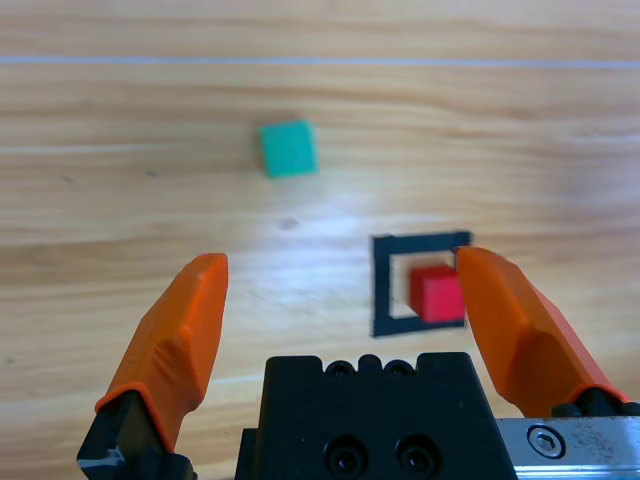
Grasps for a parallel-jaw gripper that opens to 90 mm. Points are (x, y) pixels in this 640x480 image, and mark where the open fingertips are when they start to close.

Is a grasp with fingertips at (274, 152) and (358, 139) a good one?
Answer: No

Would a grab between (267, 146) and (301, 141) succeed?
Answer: No

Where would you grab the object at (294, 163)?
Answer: [[249, 154], [322, 148]]

